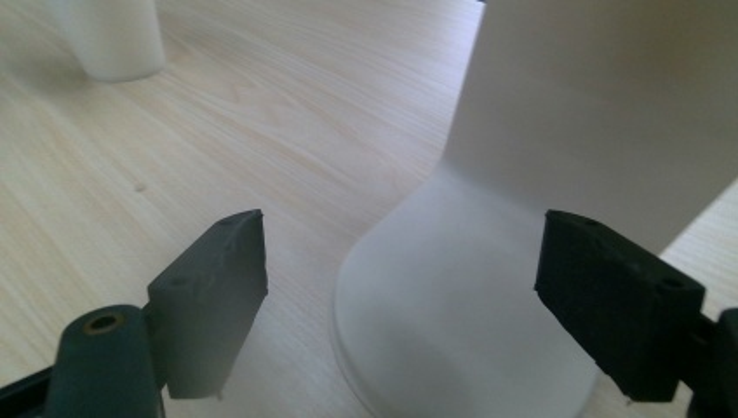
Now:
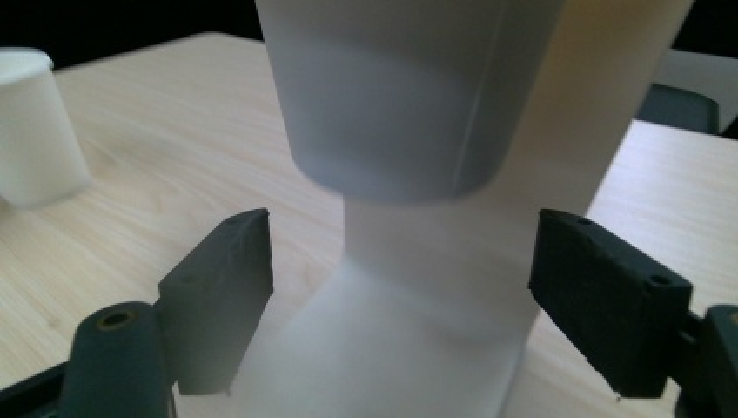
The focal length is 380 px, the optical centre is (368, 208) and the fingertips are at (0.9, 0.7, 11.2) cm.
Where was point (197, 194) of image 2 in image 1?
[275, 91]
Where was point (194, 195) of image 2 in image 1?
[272, 92]
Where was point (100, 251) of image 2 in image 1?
[181, 131]
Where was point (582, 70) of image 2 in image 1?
out of view
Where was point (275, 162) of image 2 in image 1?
[356, 72]
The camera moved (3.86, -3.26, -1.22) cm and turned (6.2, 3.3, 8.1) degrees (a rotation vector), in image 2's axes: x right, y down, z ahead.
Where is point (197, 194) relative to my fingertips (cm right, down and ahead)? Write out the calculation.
Same point in image 1: (275, 91)
Lens distortion: small
Without the rotation = (275, 91) rotated by (-6.2, -3.3, -8.1) degrees = (241, 149)
Parallax in y = 149 - 194 = -45 px
Pixels from centre = 149 - 208 = -59 px
Depth = (focal length * move down - pixels from centre * move ahead) / parallax = (380 * (-3.26) - (-59) * (-1.22)) / (-45) = (-1238.8 - 71.98) / (-45) = -1310.78 / (-45) = 29.1 cm
Right of the camera = (x - centre x) * depth / focal length = (197 - 368) * 29.1 / 380 = -13.1 cm
Down from the camera = (y - centre y) * depth / focal length = (194 - 208) * 29.1 / 380 = -1.1 cm
Offset = (right, down, depth) - fingertips = (-13.1, -1.1, 29.1) - (0.9, 0.7, 11.2) = (-14.0, -1.8, 17.9) cm
Is that point where the fingertips would close? no
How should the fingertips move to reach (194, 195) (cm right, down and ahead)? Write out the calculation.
Same point in image 1: (272, 92)
Lens distortion: small
Without the rotation = (272, 92) rotated by (-6.2, -3.3, -8.1) degrees = (239, 150)
Parallax in x = 239 - 194 = 45 px
Pixels from centre = 239 - 368 = -129 px
Depth = (focal length * move right - pixels from centre * move ahead) / parallax = (380 * 3.86 - (-129) * (-1.22)) / 45 = (1466.8 - 157.38) / 45 = 1309.42 / 45 = 29.1 cm
Right of the camera = (x - centre x) * depth / focal length = (194 - 368) * 29.1 / 380 = -13.3 cm
Down from the camera = (y - centre y) * depth / focal length = (195 - 208) * 29.1 / 380 = -1.0 cm
Offset = (right, down, depth) - fingertips = (-13.3, -1.0, 29.1) - (0.9, 0.7, 11.2) = (-14.2, -1.7, 17.9) cm
Is that point where the fingertips would close? no
